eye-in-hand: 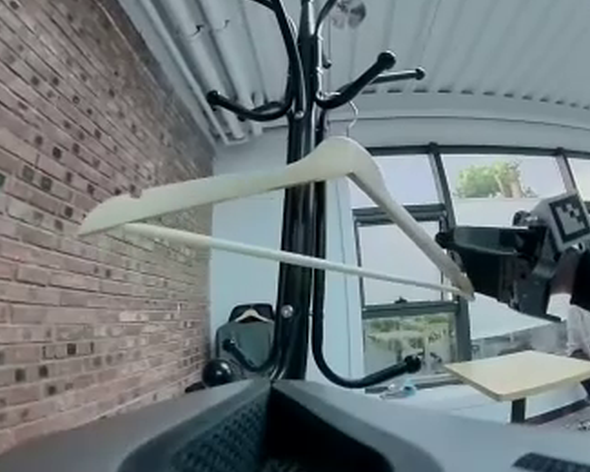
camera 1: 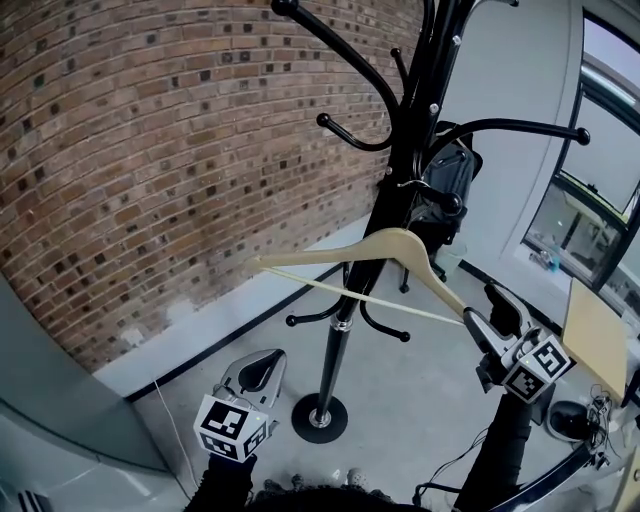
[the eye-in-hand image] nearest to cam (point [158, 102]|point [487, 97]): Point [158, 102].
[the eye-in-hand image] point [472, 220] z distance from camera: 2.28 m.
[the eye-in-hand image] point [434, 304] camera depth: 2.16 m.
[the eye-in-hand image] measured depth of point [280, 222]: 2.13 m.
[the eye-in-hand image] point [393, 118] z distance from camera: 2.29 m.
